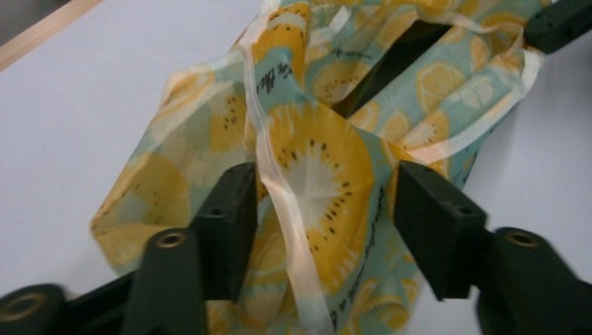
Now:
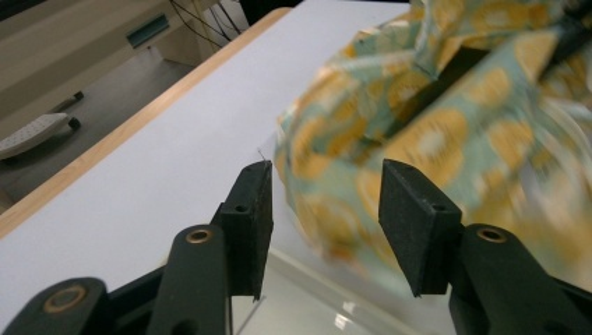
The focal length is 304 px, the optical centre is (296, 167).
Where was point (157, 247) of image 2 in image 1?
out of view
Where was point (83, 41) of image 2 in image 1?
out of view
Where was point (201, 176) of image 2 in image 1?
[47, 191]
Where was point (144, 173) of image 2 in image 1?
out of view
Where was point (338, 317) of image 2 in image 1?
out of view
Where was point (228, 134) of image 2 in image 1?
[93, 121]
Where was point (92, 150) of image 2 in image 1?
out of view
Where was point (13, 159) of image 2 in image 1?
out of view
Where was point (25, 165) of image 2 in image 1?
out of view
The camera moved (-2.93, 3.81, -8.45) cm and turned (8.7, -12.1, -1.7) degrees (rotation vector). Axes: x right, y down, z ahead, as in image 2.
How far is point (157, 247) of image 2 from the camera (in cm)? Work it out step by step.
Same point in image 1: out of view, so can't triangulate
Depth ≈ 28.2 cm
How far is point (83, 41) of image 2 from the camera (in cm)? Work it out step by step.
Same point in image 1: out of view, so can't triangulate
Depth ≈ 120.5 cm
